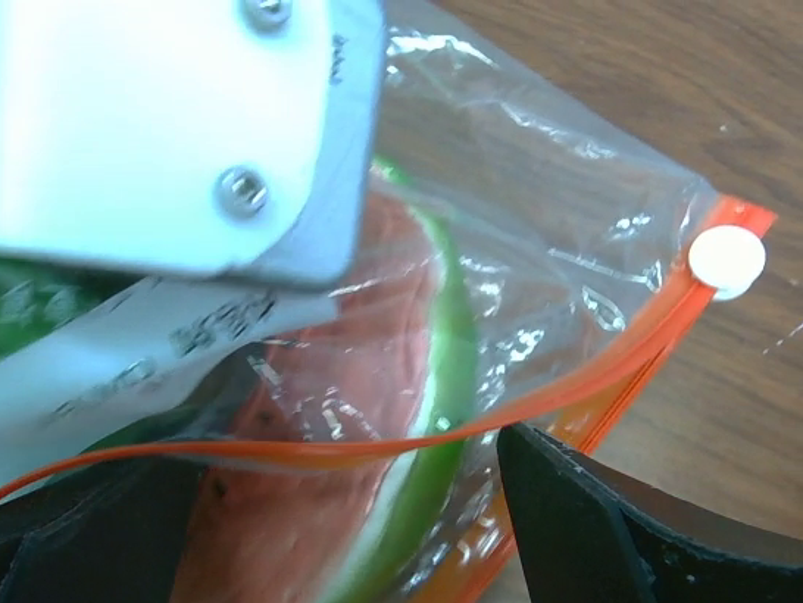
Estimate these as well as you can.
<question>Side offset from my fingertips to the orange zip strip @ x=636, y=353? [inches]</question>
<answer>3 in right</answer>
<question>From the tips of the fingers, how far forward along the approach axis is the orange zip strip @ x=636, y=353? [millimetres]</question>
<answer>around 28 mm</answer>
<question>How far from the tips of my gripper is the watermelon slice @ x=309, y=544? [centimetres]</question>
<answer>around 3 cm</answer>
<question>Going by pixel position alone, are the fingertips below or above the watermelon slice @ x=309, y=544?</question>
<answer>above</answer>
